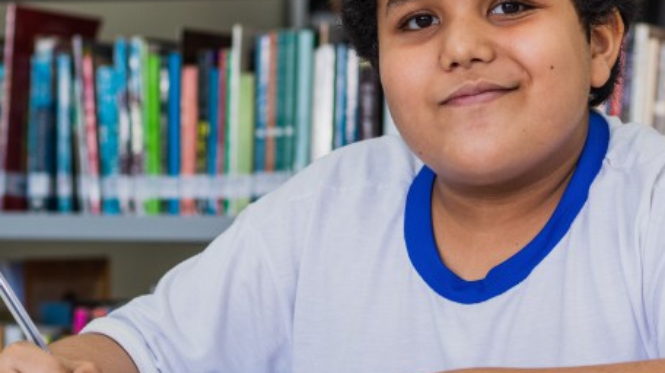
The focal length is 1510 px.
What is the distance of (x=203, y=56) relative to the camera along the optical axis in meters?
2.22

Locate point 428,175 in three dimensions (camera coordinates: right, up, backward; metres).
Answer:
(0.10, 0.01, -1.51)

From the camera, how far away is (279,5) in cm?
435

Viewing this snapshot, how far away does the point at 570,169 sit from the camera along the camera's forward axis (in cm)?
143

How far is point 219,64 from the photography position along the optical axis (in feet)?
7.23

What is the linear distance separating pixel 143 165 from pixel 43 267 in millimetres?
354

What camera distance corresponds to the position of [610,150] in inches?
56.2

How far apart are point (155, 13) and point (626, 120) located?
1997mm

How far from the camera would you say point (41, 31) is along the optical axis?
7.75 ft

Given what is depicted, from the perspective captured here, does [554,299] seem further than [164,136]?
No

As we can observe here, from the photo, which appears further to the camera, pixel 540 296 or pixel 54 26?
pixel 54 26

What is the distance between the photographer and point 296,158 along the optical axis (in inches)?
84.5

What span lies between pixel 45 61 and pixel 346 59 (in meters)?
0.48

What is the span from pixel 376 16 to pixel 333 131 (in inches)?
22.6

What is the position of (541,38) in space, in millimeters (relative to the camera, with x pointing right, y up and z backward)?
(187, 133, -1346)

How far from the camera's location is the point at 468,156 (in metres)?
1.35

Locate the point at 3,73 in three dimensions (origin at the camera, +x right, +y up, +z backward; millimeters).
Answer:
(-497, 171, -2315)

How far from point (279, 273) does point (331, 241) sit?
63 mm

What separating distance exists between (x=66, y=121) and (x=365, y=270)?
3.11ft

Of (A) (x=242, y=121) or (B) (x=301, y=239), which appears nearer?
(B) (x=301, y=239)

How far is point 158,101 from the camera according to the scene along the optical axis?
2.23 meters
